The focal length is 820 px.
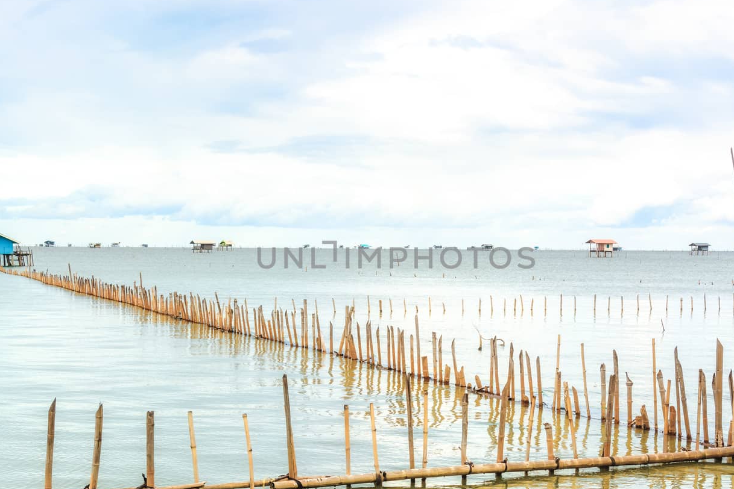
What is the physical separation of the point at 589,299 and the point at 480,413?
3535 cm

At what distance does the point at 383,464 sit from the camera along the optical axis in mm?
11451

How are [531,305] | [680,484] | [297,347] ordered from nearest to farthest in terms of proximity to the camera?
1. [680,484]
2. [297,347]
3. [531,305]

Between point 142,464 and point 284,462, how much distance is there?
1.98 meters

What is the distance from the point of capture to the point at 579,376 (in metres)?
19.5

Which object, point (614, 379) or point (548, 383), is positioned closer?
point (614, 379)

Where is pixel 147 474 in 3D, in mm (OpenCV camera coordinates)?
(-2427, 2556, 9115)

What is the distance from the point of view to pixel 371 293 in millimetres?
54669

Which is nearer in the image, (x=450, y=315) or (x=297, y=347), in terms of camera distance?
(x=297, y=347)

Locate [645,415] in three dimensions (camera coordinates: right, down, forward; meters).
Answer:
(4.44, 2.74, 12.89)

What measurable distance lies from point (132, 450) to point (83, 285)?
118 ft

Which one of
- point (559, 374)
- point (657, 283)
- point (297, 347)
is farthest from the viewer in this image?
point (657, 283)

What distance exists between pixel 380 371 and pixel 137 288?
71.5 ft

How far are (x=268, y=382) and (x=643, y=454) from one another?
974 centimetres

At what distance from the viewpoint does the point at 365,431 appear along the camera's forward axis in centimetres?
1360

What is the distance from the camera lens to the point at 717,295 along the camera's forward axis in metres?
54.3

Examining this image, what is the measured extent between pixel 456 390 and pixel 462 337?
38.3 feet

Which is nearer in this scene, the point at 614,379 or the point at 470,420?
the point at 614,379

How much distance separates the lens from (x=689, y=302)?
151 ft

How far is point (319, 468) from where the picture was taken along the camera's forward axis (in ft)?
37.5

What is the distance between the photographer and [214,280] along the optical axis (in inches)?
2904

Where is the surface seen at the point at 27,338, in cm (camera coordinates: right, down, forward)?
(-1050, 291, 2567)

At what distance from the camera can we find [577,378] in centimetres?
1915
